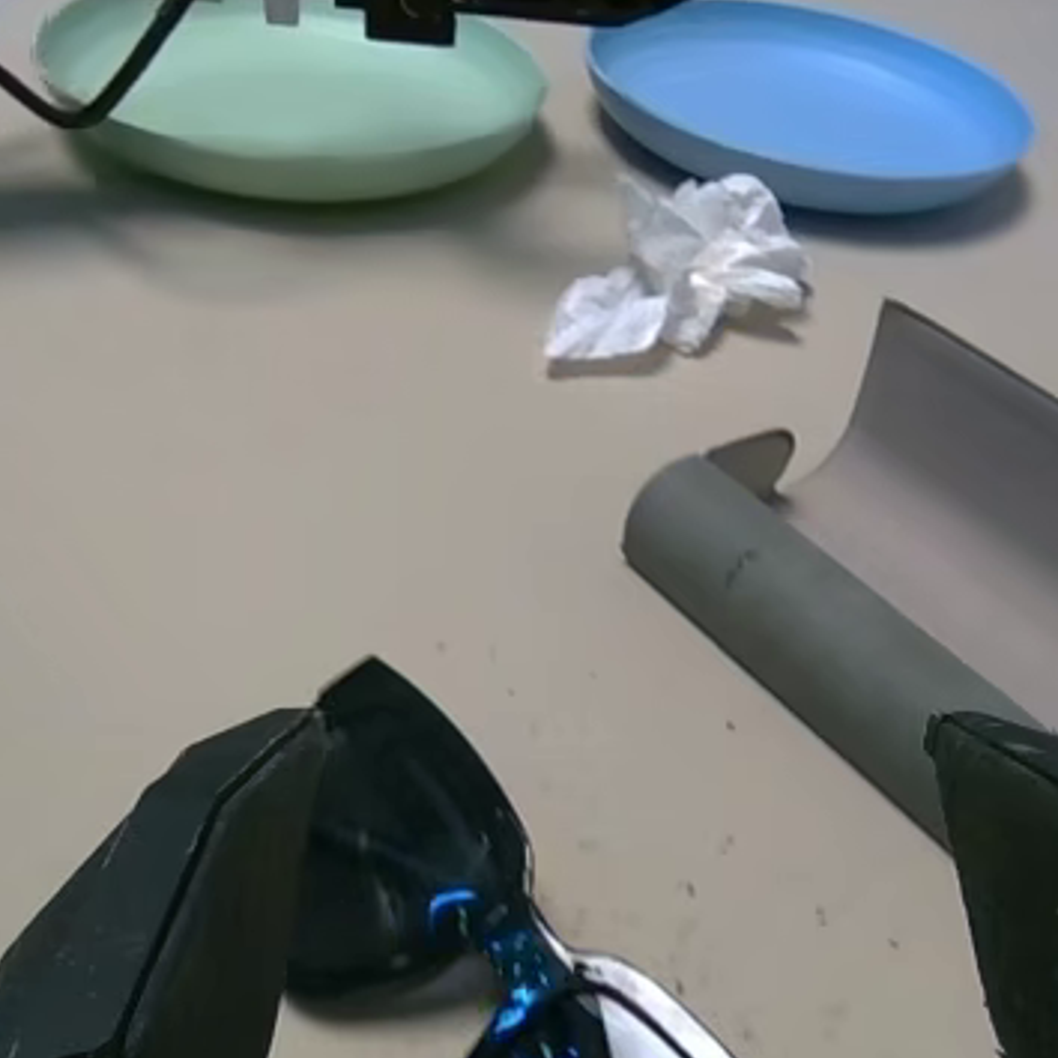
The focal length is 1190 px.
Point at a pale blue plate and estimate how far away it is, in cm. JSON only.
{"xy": [847, 115], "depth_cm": 51.5}
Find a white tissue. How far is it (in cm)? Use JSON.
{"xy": [715, 252], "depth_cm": 37.3}
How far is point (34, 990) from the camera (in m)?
0.080
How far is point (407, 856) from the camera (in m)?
0.207
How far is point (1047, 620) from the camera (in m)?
0.296
